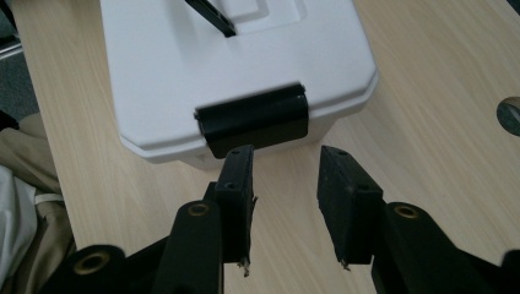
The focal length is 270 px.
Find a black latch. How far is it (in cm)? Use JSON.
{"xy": [260, 120], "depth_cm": 16.5}
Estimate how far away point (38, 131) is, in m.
0.414
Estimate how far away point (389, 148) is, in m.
0.305
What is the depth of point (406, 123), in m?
0.311
